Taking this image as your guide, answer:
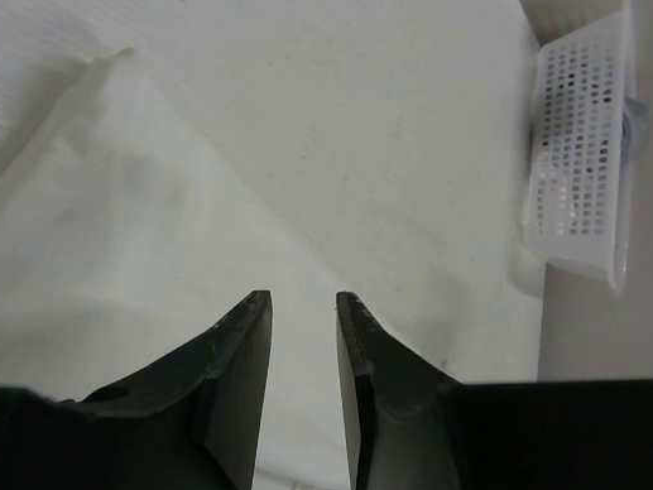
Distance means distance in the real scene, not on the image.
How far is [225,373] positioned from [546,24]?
716 millimetres

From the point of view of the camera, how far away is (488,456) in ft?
0.10

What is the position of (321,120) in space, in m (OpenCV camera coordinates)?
(-0.003, -0.070, 0.277)

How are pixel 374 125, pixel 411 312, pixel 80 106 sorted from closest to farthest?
pixel 80 106
pixel 374 125
pixel 411 312

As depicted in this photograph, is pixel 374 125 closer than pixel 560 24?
Yes

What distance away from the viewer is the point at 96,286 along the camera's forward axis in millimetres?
172

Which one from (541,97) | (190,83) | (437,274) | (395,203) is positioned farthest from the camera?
(541,97)

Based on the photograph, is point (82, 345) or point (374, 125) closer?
point (82, 345)

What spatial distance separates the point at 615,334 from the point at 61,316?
2.578ft

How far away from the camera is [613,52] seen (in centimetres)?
58.0

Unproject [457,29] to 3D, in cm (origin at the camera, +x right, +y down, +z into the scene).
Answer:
(11.6, -18.9, 43.4)

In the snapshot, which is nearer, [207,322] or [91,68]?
[91,68]

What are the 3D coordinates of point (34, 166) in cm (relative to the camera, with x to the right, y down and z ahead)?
(-9.3, -2.5, 15.4)

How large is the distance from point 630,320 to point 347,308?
76.0 centimetres

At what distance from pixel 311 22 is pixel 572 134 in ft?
1.48

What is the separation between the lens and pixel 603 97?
57.8 centimetres

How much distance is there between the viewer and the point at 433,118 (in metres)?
0.40

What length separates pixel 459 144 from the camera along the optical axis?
44.5cm

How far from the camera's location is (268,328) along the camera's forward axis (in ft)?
0.49

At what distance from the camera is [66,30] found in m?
0.16

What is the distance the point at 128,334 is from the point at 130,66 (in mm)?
100

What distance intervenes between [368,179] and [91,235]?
189mm

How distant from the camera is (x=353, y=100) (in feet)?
0.99
